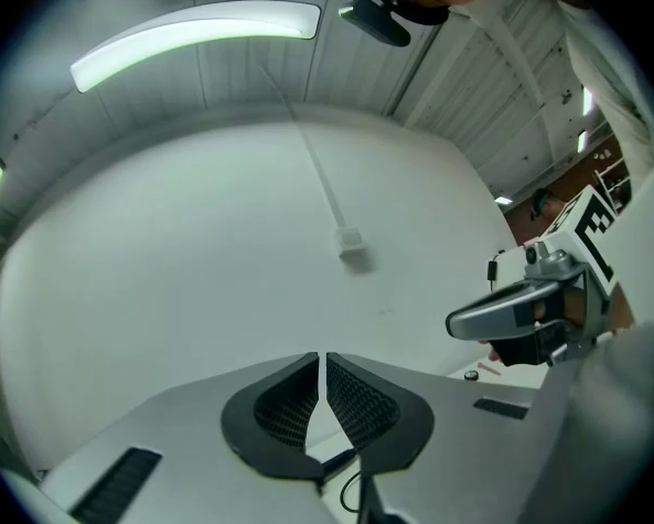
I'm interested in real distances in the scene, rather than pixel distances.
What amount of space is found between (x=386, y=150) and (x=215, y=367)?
1329mm

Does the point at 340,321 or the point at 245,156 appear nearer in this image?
the point at 340,321

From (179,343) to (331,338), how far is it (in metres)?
0.454

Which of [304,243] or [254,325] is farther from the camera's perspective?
[304,243]

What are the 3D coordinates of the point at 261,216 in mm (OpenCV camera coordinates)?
(-227, -160, 550)

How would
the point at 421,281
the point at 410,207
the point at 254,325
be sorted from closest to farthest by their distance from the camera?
the point at 254,325 → the point at 421,281 → the point at 410,207

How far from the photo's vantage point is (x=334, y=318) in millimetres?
488

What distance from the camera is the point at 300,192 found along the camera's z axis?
626 millimetres

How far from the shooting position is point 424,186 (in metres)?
0.869

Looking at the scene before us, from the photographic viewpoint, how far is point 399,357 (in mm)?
489

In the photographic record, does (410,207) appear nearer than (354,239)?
No

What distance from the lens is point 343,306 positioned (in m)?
0.508

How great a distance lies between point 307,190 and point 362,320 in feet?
1.733

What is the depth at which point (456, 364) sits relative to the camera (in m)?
0.529

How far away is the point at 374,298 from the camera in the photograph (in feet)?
1.781

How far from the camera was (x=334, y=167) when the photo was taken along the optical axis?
0.728 m

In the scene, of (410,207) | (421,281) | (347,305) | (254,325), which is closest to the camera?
(254,325)

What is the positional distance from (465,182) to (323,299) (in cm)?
158.4

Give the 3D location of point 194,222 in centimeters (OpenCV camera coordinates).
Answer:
(-46.4, -14.4, 48.7)

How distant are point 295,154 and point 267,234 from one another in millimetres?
449

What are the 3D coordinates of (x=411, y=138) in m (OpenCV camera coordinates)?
(0.701, -1.028, 1.120)

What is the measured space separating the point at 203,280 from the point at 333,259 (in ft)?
1.376

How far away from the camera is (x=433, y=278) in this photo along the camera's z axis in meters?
0.644
